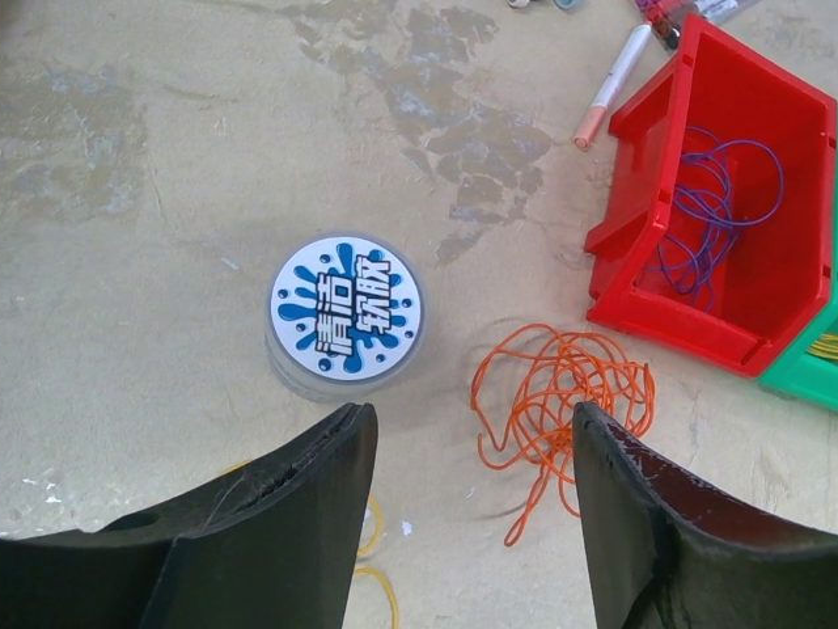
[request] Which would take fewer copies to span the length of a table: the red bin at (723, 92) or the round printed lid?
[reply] The red bin.
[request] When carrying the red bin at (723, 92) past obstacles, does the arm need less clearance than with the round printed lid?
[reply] No.
